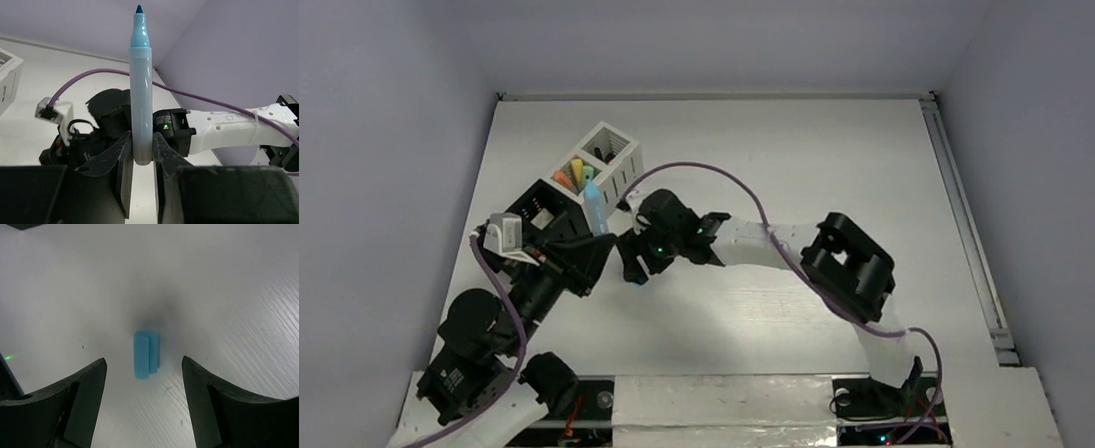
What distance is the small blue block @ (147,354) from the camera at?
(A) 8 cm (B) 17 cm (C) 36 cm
(B) 17 cm
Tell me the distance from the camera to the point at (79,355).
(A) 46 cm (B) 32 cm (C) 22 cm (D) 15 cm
(C) 22 cm
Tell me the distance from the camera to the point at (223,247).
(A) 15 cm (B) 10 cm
(A) 15 cm
